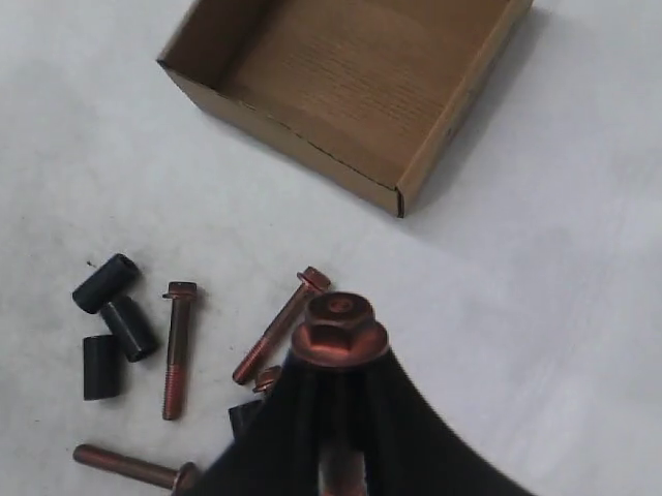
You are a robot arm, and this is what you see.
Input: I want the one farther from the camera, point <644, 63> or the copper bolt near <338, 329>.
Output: point <644, 63>
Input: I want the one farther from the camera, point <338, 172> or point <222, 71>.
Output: point <222, 71>
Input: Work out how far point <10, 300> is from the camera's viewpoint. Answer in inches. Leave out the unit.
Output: 11.8
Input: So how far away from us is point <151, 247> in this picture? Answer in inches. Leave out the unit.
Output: 11.6
